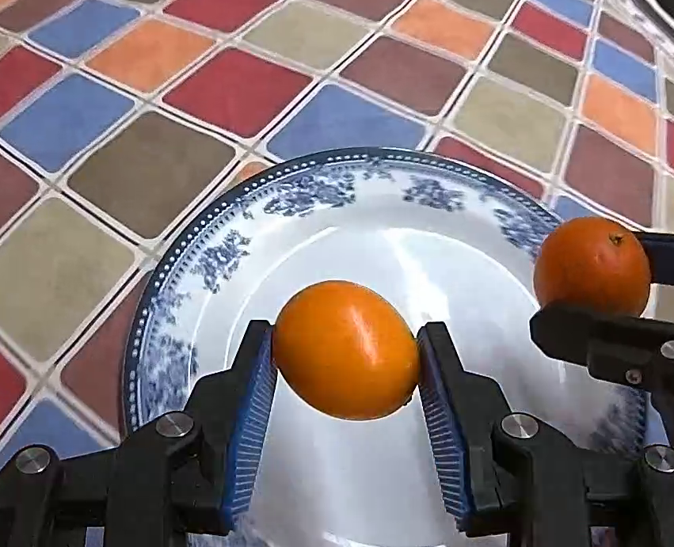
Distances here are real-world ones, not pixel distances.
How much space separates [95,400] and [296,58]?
0.758 ft

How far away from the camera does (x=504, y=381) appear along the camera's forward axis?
19.5cm

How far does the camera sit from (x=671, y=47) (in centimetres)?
39.1

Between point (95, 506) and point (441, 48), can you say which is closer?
point (95, 506)

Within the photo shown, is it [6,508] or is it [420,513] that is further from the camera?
[420,513]

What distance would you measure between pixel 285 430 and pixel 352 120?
172mm

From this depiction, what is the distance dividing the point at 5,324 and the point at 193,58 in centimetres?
19.7

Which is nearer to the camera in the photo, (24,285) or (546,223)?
(24,285)

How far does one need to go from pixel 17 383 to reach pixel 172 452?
0.145 meters

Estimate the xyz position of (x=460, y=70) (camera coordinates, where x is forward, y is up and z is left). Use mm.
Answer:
(302, 137, -84)

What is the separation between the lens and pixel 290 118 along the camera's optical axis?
26.0 centimetres

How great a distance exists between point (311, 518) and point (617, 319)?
12.1 centimetres

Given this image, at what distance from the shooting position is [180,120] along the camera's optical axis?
9.90 inches

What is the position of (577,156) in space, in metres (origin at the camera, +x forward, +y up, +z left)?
(0.274, 0.070, -0.152)

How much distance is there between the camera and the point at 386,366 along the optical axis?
0.106m

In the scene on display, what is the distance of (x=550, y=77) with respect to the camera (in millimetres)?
314

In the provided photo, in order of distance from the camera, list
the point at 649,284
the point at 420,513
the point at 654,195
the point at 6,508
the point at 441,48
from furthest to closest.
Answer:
1. the point at 441,48
2. the point at 654,195
3. the point at 420,513
4. the point at 649,284
5. the point at 6,508

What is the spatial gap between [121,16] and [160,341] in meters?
0.264

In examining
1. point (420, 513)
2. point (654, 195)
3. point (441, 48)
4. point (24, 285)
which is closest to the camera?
point (420, 513)

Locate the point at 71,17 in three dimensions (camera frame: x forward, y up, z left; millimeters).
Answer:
(296, 189, 207)

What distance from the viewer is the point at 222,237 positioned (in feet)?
0.672

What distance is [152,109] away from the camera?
0.834ft

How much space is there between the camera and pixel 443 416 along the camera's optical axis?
9.1cm
